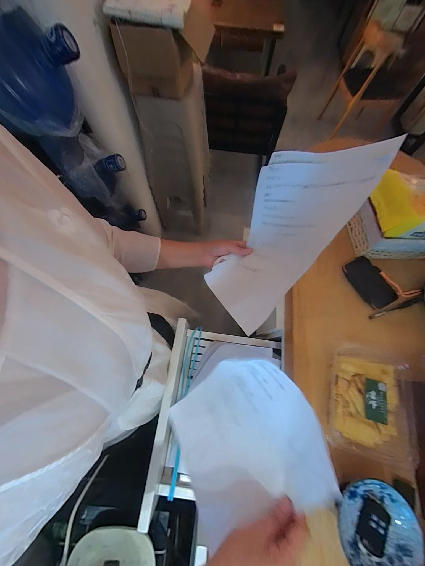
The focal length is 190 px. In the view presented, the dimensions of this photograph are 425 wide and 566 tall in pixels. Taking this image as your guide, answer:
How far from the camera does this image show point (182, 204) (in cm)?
156.8

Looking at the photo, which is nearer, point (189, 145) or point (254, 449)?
point (254, 449)

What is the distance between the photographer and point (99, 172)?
739mm

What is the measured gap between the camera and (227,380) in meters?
0.35

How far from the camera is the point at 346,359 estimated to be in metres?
0.40

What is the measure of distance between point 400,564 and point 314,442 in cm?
25.2

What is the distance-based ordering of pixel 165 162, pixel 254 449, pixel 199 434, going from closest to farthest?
pixel 254 449 < pixel 199 434 < pixel 165 162

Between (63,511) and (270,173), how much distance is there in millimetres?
836

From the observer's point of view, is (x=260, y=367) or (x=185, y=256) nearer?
(x=260, y=367)

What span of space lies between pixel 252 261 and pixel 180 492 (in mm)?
523

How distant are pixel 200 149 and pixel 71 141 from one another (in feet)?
2.36

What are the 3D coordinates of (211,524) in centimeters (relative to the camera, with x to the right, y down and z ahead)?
(-0.1, 35.6, 28.5)

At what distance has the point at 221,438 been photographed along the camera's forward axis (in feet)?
1.09

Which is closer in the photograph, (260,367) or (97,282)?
(97,282)

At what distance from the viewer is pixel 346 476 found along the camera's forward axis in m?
0.33

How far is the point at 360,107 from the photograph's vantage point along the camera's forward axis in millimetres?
1800

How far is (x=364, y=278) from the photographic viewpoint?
467 millimetres

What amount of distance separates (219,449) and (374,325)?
16.28 inches

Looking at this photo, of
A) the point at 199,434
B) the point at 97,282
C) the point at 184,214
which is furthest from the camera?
the point at 184,214

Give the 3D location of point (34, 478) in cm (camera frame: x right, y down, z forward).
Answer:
(-13.3, 14.6, 14.4)

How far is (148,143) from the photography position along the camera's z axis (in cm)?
94.7

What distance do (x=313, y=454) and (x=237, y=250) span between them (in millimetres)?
350

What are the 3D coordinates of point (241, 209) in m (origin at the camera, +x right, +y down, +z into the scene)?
(0.269, -0.681, 1.799)
